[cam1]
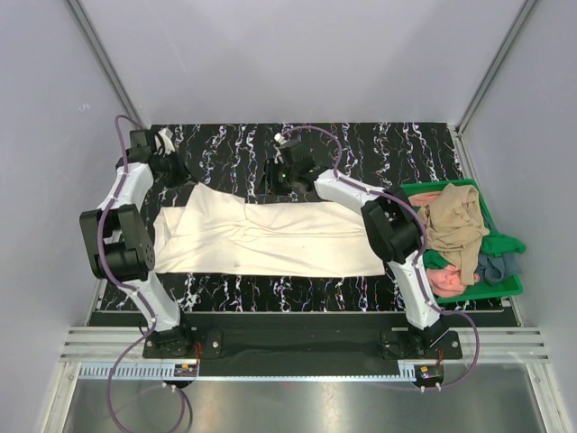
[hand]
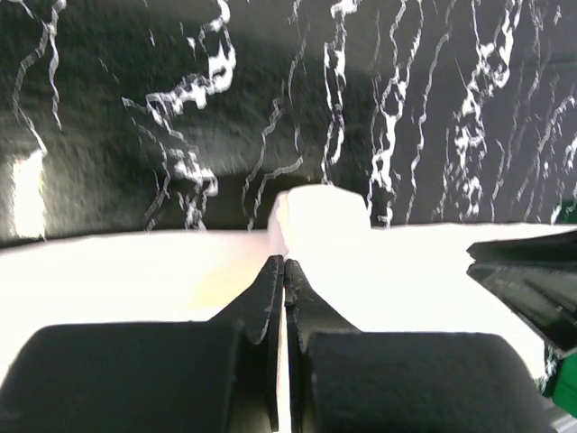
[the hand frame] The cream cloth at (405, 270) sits 35.0 cm from the camera.
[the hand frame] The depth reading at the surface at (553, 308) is 23.6 cm.
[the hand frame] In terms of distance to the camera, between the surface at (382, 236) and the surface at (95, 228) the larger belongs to the surface at (382, 236).
